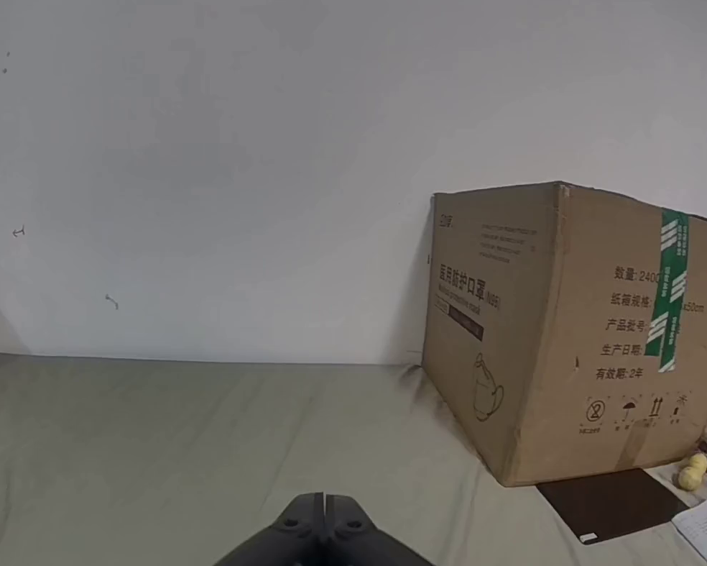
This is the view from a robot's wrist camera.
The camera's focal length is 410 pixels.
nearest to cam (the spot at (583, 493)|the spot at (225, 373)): The spot at (583, 493)
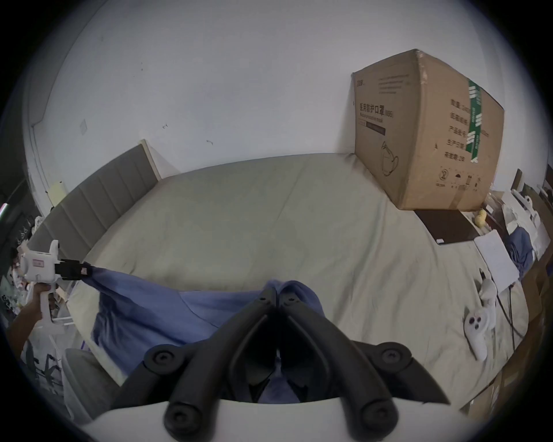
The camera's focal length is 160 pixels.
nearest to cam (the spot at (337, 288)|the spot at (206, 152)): The spot at (337, 288)
